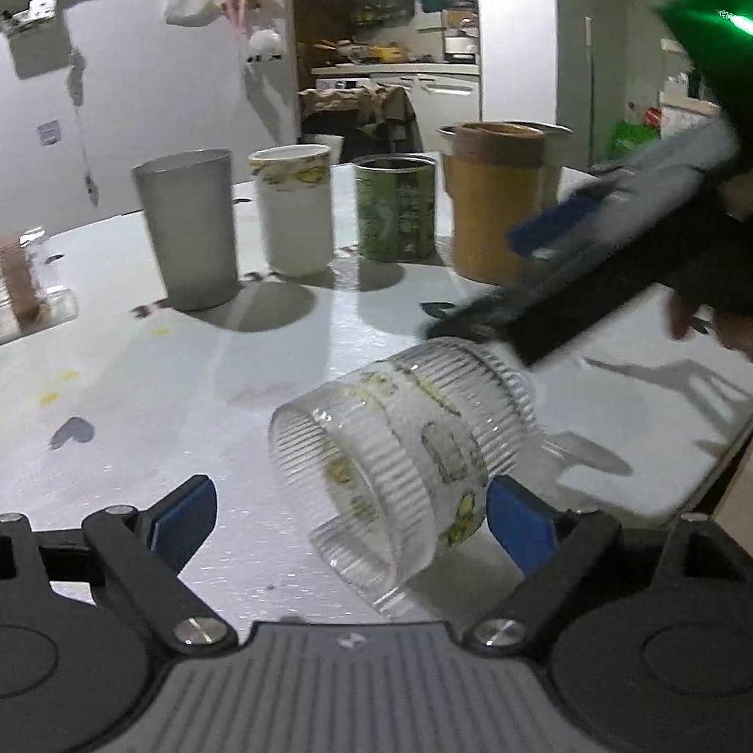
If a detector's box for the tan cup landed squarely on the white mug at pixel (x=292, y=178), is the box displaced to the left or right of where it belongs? left
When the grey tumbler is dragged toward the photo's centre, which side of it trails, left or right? left
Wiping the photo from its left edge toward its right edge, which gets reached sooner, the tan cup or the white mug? the white mug
